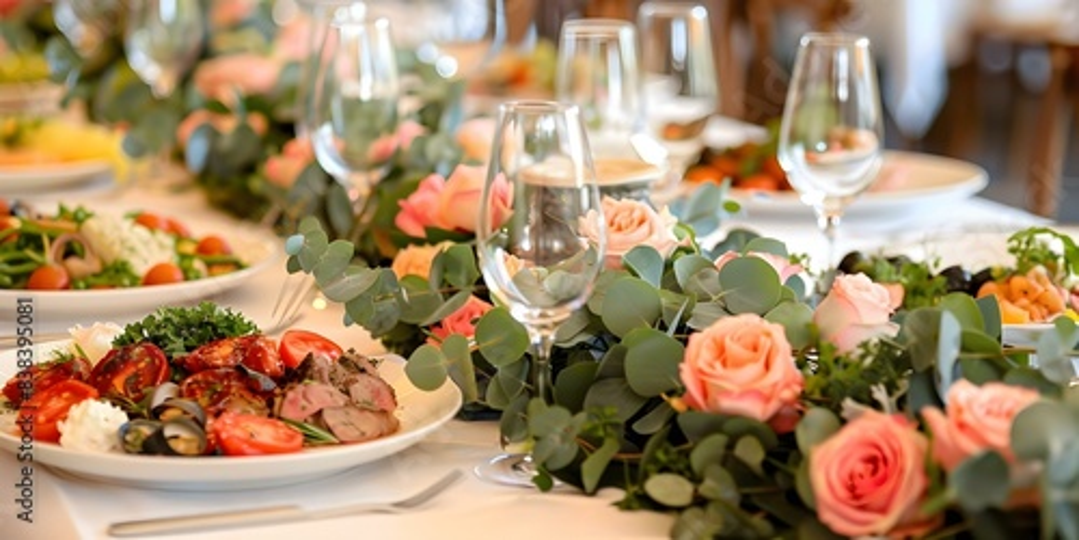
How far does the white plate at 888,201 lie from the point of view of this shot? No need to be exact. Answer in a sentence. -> It's 206cm away.
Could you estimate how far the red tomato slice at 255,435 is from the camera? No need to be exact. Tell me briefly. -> Roughly 133cm from the viewpoint.
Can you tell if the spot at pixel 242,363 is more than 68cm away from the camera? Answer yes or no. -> yes
